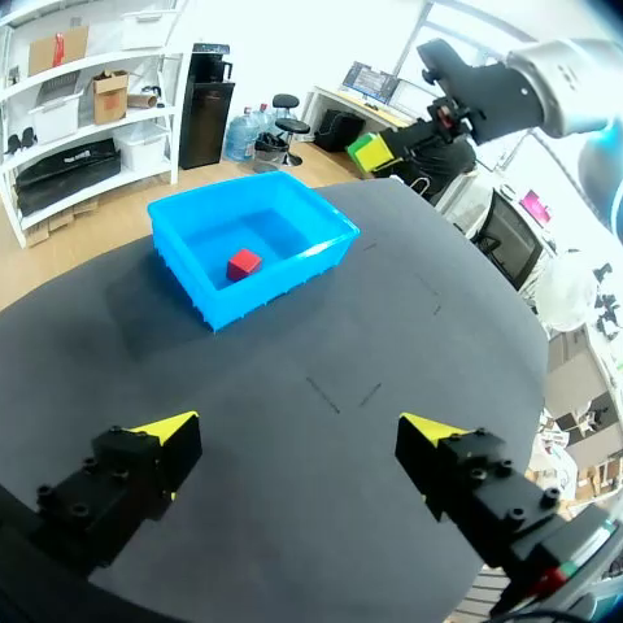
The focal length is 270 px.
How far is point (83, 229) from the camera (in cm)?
115.0
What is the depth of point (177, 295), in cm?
29.9
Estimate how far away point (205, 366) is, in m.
0.262
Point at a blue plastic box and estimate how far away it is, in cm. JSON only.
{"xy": [260, 296], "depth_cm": 29.8}
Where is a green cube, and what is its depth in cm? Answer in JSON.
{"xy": [356, 148], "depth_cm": 21.8}
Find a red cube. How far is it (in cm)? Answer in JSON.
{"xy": [244, 262], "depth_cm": 31.1}
